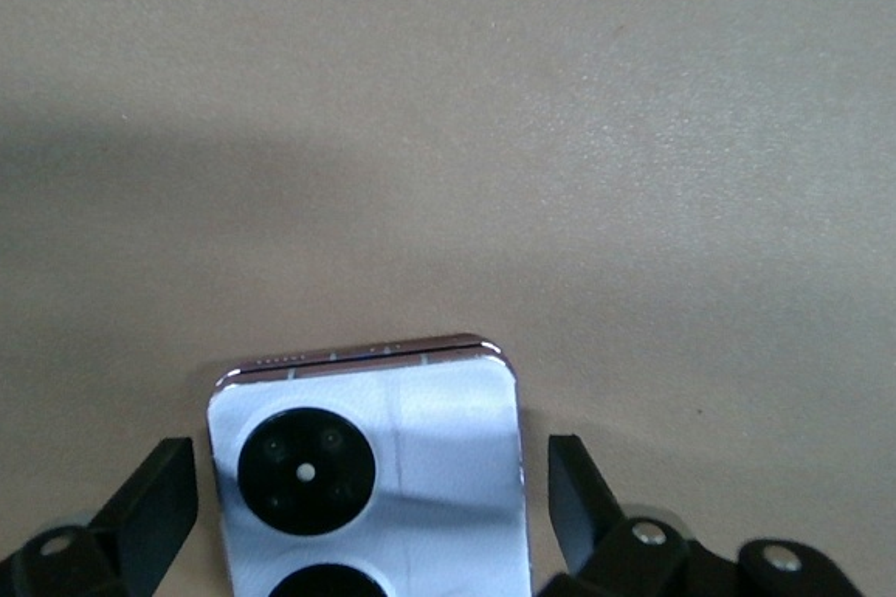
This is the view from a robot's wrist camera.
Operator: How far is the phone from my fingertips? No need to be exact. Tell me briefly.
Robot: The fingertips are 2 centimeters from the phone.
